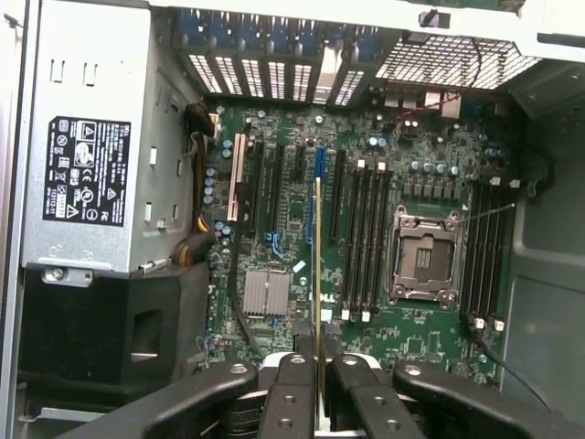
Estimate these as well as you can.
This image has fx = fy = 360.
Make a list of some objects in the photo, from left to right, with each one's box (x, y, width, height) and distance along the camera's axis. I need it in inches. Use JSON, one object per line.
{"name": "green motherboard", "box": [204, 102, 316, 282], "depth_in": 14.6}
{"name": "white PCI slot", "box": [227, 134, 20, 87], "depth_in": 14.0}
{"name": "black cable", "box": [227, 183, 38, 176], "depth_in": 14.5}
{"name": "black RAM slot", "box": [249, 141, 16, 92], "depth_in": 14.3}
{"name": "black RAM slot", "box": [268, 145, 17, 87], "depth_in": 14.3}
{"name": "black RAM slot", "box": [292, 145, 13, 35], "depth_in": 14.2}
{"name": "blue PCI slot", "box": [305, 146, 21, 99], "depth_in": 14.2}
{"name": "black RAM slot", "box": [329, 150, 17, 91], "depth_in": 14.4}
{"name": "black RAM slot", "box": [341, 170, 21, 139], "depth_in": 14.6}
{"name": "black RAM slot", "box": [351, 170, 20, 143], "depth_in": 14.6}
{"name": "black RAM slot", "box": [356, 173, 25, 139], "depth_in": 14.6}
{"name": "black RAM slot", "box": [362, 173, 22, 139], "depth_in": 14.6}
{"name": "black RAM slot", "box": [369, 174, 21, 142], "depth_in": 14.6}
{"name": "silver CPU socket", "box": [388, 206, 75, 103], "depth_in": 14.7}
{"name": "black RAM slot", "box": [461, 185, 22, 131], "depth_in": 14.7}
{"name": "black RAM slot", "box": [472, 187, 20, 129], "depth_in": 14.7}
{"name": "black cable", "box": [474, 333, 80, 79], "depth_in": 13.9}
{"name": "black RAM slot", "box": [480, 188, 24, 130], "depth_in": 14.7}
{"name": "black RAM slot", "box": [488, 188, 28, 128], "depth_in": 14.7}

